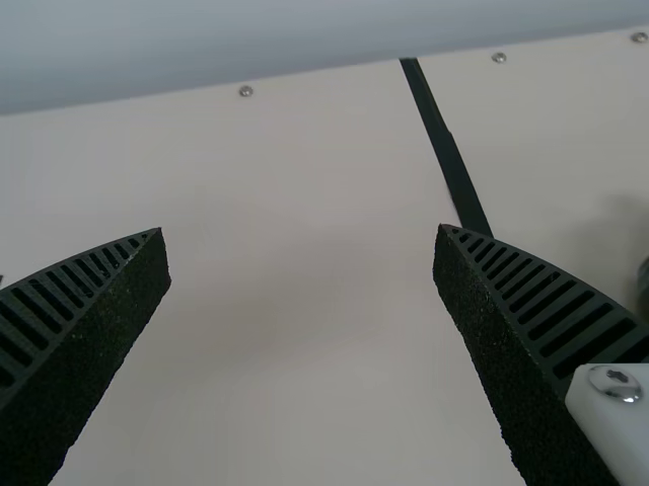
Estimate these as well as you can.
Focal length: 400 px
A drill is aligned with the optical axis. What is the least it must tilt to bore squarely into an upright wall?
58 deg
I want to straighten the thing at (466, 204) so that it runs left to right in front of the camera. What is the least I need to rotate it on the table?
82 deg
